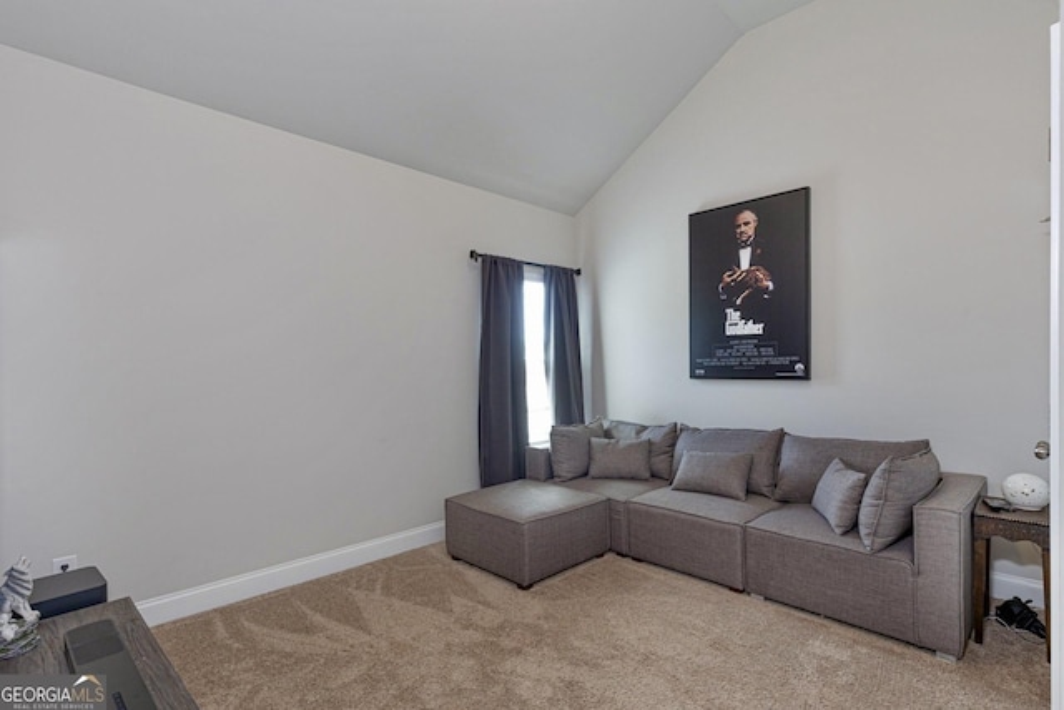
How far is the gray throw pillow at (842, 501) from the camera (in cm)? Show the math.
Endpoints: (864, 473), (832, 530)
True size ≈ 31.9 cm
Size in pixels = √((864 − 832)² + (530 − 473)²) = 65 px
Focal length ≈ 540 px
Distance = focal length × true size / size in pixels = 540 × 31.9 / 65 = 265.0 cm
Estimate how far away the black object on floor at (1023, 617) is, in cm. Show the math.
Endpoints: (994, 610), (1045, 627)
True size ≈ 24.2 cm
Size in pixels = √((1045 − 994)² + (627 − 610)²) = 54 px
Distance = focal length × true size / size in pixels = 540 × 24.2 / 54 = 242.0 cm
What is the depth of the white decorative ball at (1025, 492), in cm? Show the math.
Endpoints: (1001, 492), (1049, 492)
True size ≈ 20.9 cm
Size in pixels = 1049 − 1001 = 48 px
Distance = focal length × true size / size in pixels = 540 × 20.9 / 48 = 235.1 cm
